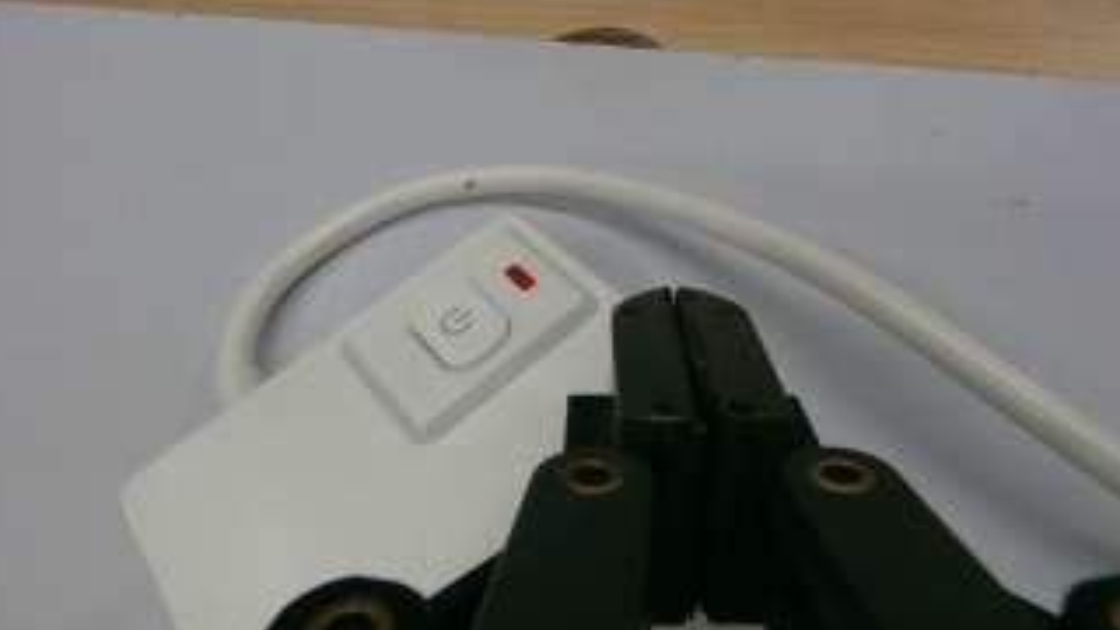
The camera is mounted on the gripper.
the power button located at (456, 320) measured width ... 0.5 inches
